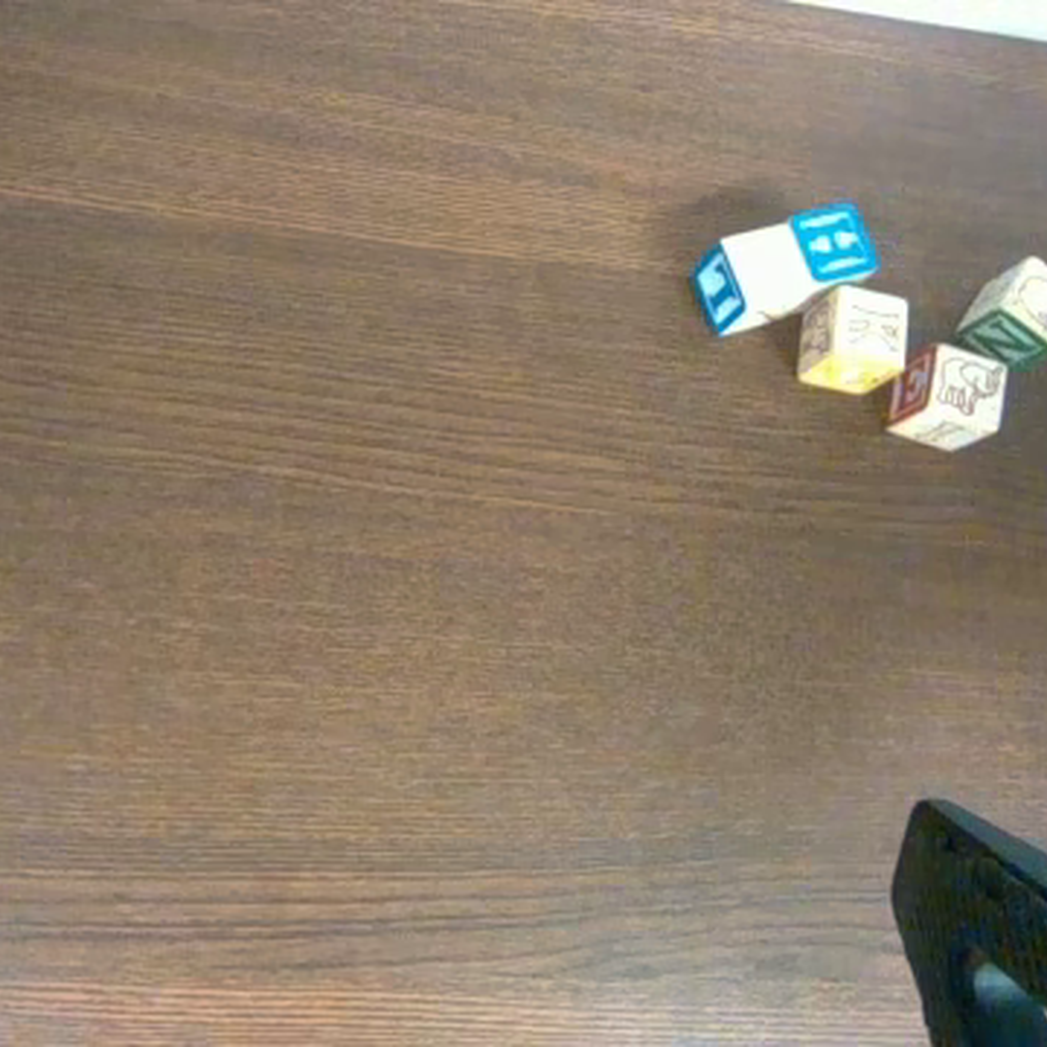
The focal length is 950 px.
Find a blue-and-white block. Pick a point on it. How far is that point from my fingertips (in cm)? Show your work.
Where the fingertips would meet: pixel (432, 859), depth ≈ 9.5 cm
Blue-and-white block: pixel (772, 266), depth ≈ 37.1 cm
Ahead = object depth − fingertip depth = 37.1 − 9.5 = 27.6 cm
Right of the fingertips ≈ 13.1 cm
Down from the fingertips ≈ -13.6 cm
Distance = √(ahead² + right² + down²) = √(27.6² + 13.1² + (-13.6)²) = 33.4 cm
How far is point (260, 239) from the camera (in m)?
0.38
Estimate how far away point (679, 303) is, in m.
0.40
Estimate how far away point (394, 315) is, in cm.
37.8
